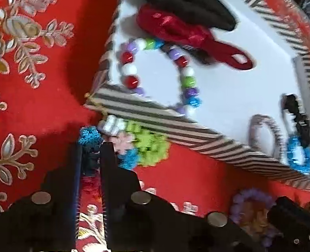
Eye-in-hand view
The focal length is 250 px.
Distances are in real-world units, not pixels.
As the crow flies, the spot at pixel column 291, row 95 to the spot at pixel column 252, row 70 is 8.2 centimetres.
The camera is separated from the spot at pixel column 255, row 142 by 23.3 centimetres.
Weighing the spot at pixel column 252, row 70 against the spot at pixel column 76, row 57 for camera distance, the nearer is the spot at pixel column 76, row 57.
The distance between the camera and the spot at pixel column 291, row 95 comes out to 30.0 centimetres.
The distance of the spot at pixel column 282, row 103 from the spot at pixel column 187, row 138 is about 20.3 centimetres.
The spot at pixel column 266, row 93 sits 27.6 centimetres from the camera.
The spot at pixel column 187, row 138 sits 16.2 centimetres from the camera.
